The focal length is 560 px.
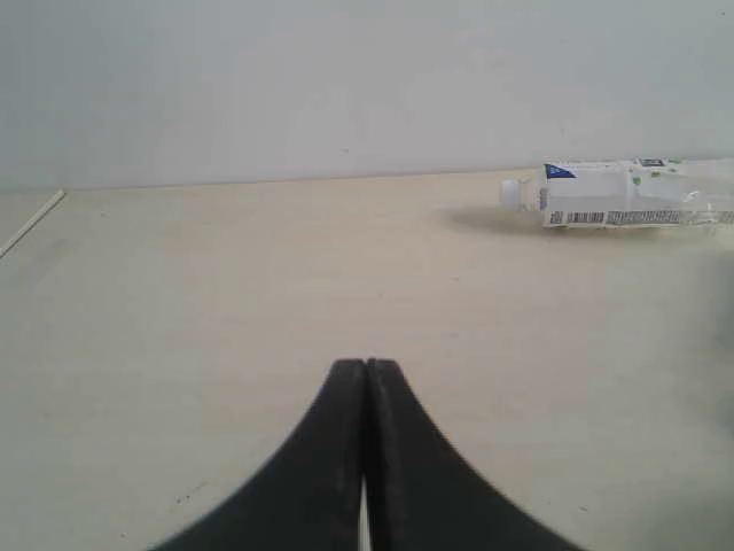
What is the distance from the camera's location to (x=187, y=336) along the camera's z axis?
17.50 inches

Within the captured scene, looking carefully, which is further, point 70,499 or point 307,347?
point 307,347

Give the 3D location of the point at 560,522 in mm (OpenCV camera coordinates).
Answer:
(100, 140, 293)

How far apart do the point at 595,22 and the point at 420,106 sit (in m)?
0.200

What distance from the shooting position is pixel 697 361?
15.19 inches

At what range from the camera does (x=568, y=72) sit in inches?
24.73

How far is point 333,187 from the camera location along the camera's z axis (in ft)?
2.185

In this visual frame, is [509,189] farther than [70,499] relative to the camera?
Yes

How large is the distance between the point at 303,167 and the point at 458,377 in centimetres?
38.5

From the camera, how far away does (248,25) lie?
599 mm

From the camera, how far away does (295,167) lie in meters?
0.692

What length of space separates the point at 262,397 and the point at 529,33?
466mm

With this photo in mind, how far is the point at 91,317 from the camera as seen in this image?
475mm

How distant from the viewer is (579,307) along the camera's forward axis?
1.454 ft

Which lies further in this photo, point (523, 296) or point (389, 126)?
point (389, 126)

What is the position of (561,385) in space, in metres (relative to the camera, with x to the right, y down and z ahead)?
(0.129, 0.089, 0.374)

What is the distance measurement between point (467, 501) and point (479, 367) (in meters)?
0.335

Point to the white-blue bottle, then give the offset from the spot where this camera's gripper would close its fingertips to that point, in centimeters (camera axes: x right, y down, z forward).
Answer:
[625,193], offset (23.1, -8.2, 38.8)
